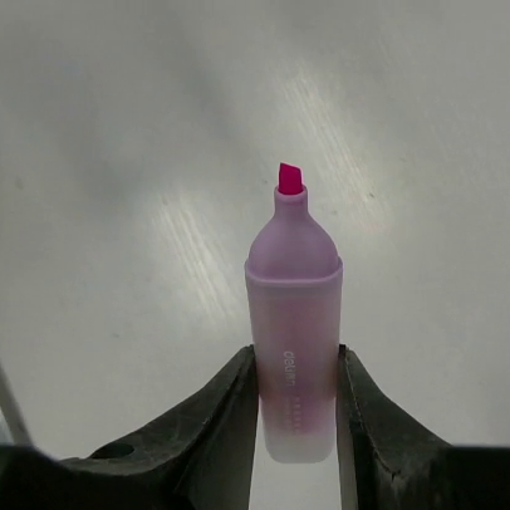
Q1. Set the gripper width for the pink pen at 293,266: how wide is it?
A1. 23 mm

